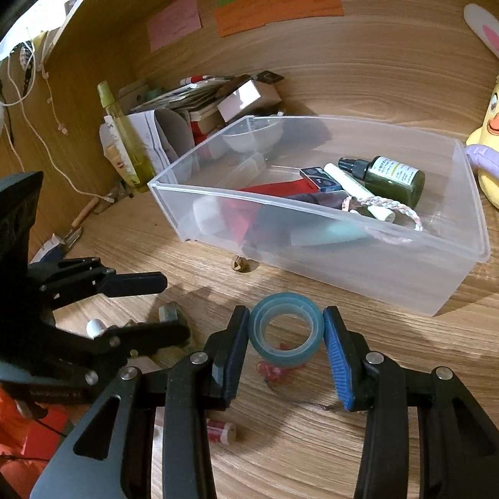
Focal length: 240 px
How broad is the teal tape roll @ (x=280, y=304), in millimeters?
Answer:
39 millimeters
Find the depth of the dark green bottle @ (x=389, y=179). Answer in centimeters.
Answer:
19.6 centimeters
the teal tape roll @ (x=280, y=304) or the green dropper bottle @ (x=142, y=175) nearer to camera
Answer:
the teal tape roll
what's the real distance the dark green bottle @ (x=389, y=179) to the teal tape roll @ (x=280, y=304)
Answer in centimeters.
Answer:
15.6 centimeters
